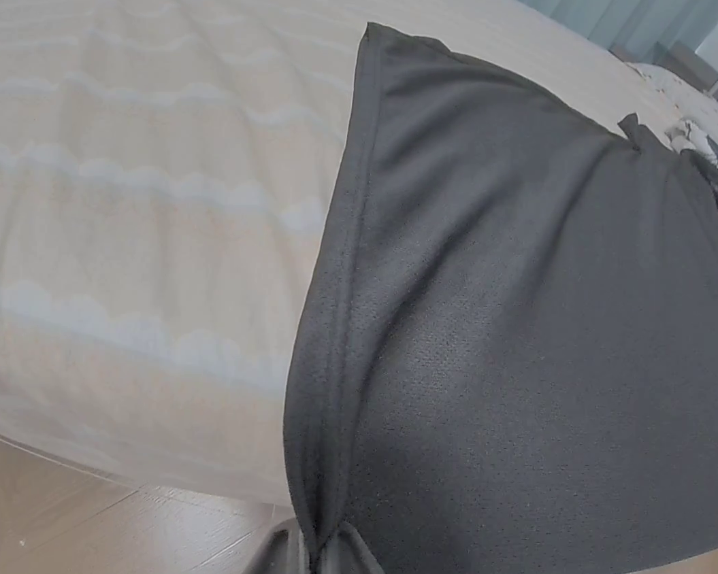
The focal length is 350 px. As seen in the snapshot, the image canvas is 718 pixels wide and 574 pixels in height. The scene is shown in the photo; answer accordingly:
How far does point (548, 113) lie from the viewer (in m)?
0.293

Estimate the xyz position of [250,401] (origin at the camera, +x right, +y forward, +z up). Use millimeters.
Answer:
(-41, 124, -43)

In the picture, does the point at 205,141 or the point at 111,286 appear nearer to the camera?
the point at 111,286

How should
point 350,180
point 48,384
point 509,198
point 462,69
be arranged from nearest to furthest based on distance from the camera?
point 48,384 < point 350,180 < point 509,198 < point 462,69

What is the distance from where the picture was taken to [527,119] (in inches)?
10.65

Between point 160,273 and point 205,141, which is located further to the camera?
point 205,141

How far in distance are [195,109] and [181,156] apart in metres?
0.044

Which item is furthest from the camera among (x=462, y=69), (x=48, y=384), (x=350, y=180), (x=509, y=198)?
(x=462, y=69)

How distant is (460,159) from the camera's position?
8.20 inches

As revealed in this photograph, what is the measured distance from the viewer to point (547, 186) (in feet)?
0.741

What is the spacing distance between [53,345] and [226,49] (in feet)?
0.822

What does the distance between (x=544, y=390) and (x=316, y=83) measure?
0.796 ft

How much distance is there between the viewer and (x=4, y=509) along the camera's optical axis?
0.296m

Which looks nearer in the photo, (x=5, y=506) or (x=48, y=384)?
(x=48, y=384)

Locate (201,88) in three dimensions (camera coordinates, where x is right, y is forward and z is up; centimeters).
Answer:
(-9.5, 20.1, 13.0)

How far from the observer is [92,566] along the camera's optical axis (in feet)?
1.002

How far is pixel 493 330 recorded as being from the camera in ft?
0.525

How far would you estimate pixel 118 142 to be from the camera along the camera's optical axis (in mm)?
161

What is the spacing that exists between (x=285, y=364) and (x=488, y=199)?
0.478 ft

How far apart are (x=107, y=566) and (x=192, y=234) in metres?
0.516

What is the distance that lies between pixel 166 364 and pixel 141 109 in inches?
6.43

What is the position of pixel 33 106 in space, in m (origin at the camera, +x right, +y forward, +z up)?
(-0.202, 0.161, 0.128)

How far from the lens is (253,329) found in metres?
0.131
